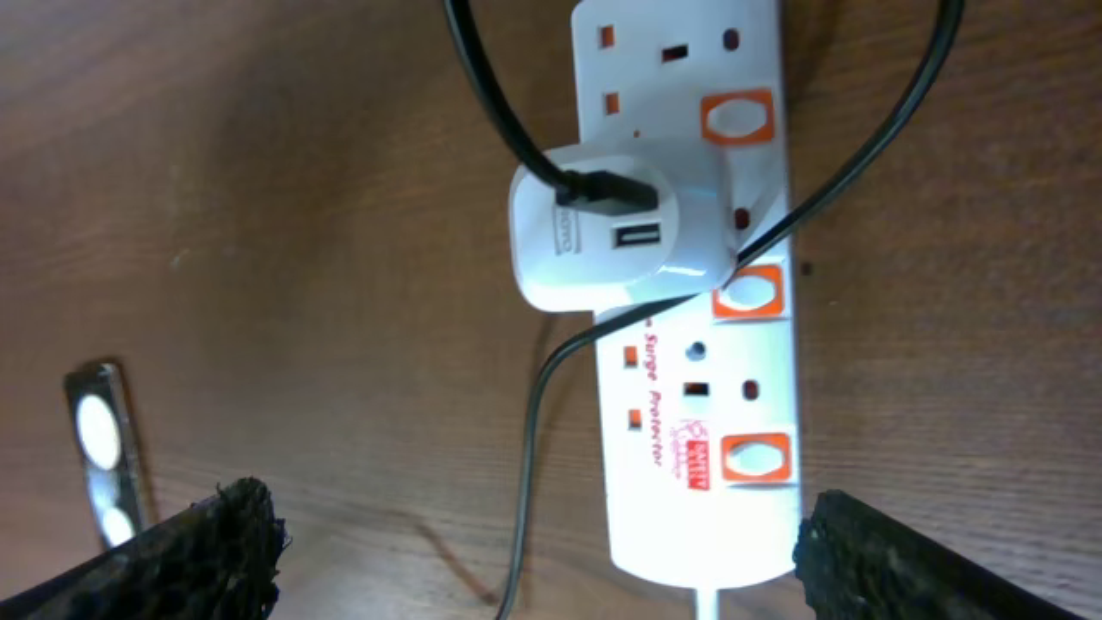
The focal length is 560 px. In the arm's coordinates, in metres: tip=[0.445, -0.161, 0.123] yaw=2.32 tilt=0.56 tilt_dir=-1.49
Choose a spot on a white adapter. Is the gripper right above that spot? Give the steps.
White adapter: at (598, 260)
Spot straight below the gripper: (682, 386)
Offset right in the picture: about -0.018 m
Offset up in the picture: about 0.043 m
Picture right, in the arm's axes = (cos(yaw), sin(yaw)) = (cos(2.32), sin(2.32)) = (-0.681, 0.732)
Picture up, in the arm's axes = (-sin(yaw), cos(yaw)) = (-0.732, -0.681)
Move = offset right * picture right + offset up * picture up = -0.018 * (-0.681, 0.732) + 0.043 * (-0.732, -0.681) = (-0.019, -0.042) m
Goal = tip + move = (0.445, -0.161) + (-0.019, -0.042) = (0.426, -0.203) m
Distance to move = sqrt((-0.019)^2 + (-0.042)^2) = 0.046 m
Lined up (within 0.02 m)? 0.046 >= 0.02, so no
